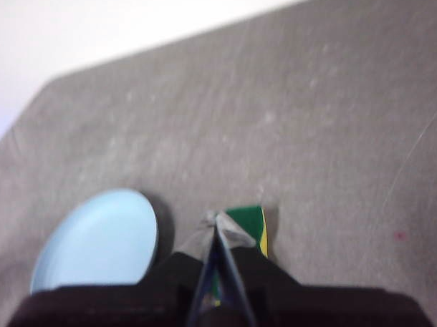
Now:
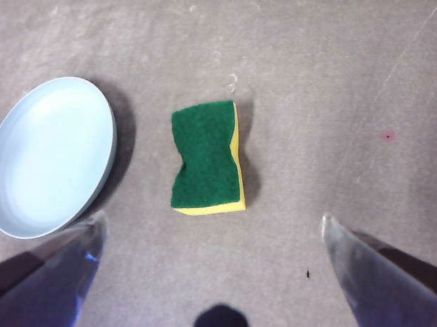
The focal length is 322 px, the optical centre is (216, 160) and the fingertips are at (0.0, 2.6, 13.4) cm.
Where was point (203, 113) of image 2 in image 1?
[235, 215]
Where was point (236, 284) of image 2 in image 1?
out of view
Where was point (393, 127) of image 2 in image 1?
[403, 228]
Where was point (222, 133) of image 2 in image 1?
[253, 232]
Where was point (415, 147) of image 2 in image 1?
[425, 245]
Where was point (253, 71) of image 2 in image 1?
[277, 184]
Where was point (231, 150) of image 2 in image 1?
[261, 248]
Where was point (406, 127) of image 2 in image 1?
[414, 228]
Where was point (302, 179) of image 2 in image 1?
[327, 275]
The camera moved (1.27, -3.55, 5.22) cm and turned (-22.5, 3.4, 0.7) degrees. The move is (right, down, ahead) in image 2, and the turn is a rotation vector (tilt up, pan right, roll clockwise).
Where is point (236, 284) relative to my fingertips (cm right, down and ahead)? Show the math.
Match in image 1: out of view, so can't triangulate
Depth by eye ≈ 28.1 cm
Right of the camera = (x − centre x) × depth ÷ focal length = (236 − 216) × 28.1 ÷ 322 = 1.7 cm
Down from the camera = (y − centre y) × depth ÷ focal length = (284 − 160) × 28.1 ÷ 322 = 10.8 cm
From the fingertips = (right, down, depth) − fingertips = (1.7, 10.8, 28.1) − (0.0, 2.6, 13.4) = (1.7, 8.2, 14.7) cm
Between the fingers? no
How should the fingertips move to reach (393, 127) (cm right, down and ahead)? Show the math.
Match in image 1: (403, 228)
Lens distortion: small
With the camera's turn undone = (403, 228) rotated by (22.5, -3.4, -0.7) degrees = (378, 98)
Shift in y = 98 − 127 = -29 px
Pixels from centre = 98 − 160 = -62 px
Depth = (focal length × move down − pixels from centre × move ahead) ÷ shift = (322 × (-3.55) − (-62) × 5.22) ÷ (-29) = (-1143.1 − (-323.64)) ÷ (-29) = -819.46 ÷ (-29) = 28.3 cm
Right of the camera = (x − centre x) × depth ÷ focal length = (393 − 216) × 28.3 ÷ 322 = 15.6 cm
Down from the camera = (y − centre y) × depth ÷ focal length = (127 − 160) × 28.3 ÷ 322 = -2.9 cm
From the fingertips = (right, down, depth) − fingertips = (15.6, -2.9, 28.3) − (0.0, 2.6, 13.4) = (15.6, -5.5, 14.9) cm
Between the fingers? no
